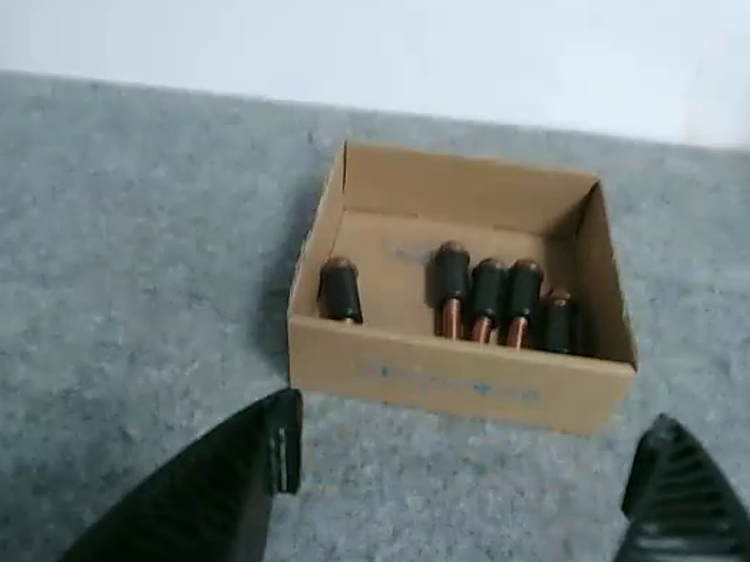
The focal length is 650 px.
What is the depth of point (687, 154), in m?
0.51
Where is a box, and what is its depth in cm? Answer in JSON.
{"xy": [456, 379], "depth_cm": 29.9}
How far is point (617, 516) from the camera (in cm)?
28.5
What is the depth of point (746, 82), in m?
0.48
